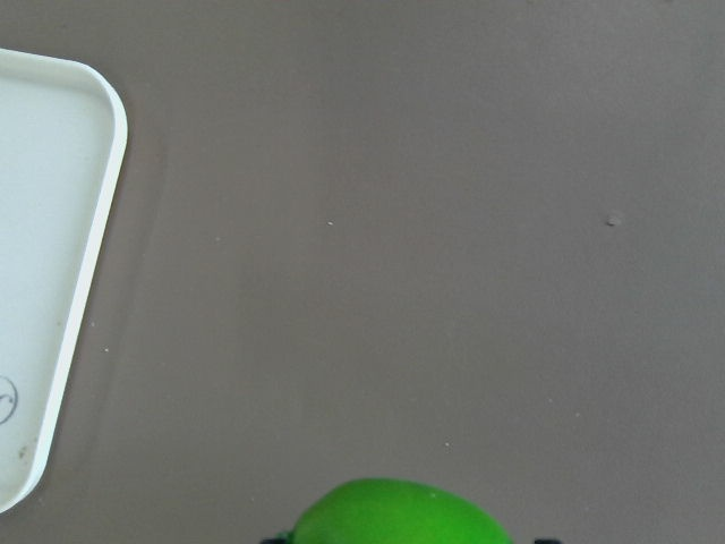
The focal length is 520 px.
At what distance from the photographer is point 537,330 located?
214mm

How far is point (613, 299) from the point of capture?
20.9 centimetres

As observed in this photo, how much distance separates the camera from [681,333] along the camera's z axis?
204mm

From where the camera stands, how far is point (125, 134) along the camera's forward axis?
251mm

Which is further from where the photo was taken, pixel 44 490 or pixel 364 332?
pixel 44 490

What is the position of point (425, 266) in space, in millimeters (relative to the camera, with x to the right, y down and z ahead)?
(26, -1, 225)

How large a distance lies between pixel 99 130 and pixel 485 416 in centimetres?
22.5

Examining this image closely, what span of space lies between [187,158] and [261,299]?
0.077 meters

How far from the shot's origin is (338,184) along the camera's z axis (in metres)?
0.234

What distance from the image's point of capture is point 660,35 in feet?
0.690

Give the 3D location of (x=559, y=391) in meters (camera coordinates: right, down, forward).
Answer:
(0.079, 0.049, 0.211)

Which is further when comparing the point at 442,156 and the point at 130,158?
the point at 130,158

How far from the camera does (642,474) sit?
0.204 m

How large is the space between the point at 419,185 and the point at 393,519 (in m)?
0.132

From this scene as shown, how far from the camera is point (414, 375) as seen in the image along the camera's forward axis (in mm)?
223

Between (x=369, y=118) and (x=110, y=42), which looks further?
(x=110, y=42)

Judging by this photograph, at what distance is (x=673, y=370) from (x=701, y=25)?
0.137 metres

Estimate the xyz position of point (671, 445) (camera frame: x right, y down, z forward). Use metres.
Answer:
(0.119, 0.068, 0.202)

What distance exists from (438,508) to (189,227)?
0.163 metres

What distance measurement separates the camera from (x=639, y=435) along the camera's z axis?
205 mm

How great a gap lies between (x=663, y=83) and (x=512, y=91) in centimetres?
5.8
